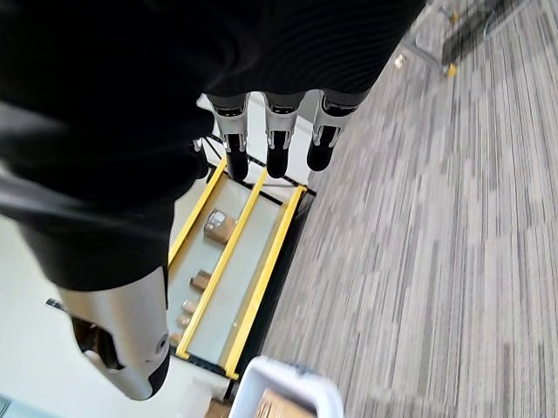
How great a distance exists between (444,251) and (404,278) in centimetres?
15.2

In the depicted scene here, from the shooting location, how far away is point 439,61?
3.896 feet

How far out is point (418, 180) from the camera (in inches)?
40.92

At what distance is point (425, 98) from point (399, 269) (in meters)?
0.833

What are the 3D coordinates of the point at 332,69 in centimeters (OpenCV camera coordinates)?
(1.8, -4.1, 7.4)

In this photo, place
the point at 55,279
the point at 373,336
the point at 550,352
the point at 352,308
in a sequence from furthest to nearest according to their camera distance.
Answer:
1. the point at 352,308
2. the point at 373,336
3. the point at 550,352
4. the point at 55,279

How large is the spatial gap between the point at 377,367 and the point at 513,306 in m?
0.417

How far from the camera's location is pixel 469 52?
1.088 metres

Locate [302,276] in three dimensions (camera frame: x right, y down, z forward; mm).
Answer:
(214, 321, 1623)

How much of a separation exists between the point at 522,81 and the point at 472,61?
1.045 feet

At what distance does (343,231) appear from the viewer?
141.1 centimetres

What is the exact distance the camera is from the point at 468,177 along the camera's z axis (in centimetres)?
84.0

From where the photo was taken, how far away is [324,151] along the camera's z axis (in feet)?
0.523

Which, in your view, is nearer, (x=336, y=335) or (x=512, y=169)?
(x=512, y=169)

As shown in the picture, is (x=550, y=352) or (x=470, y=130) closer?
(x=550, y=352)

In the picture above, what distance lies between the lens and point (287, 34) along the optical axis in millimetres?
62

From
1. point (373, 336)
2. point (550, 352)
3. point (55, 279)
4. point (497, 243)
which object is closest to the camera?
point (55, 279)

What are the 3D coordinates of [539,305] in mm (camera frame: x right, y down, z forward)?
(536, 163, 536)

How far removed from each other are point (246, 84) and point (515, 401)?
73.5cm

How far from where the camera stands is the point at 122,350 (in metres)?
0.072

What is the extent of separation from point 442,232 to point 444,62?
877 mm

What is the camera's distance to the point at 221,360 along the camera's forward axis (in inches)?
70.29
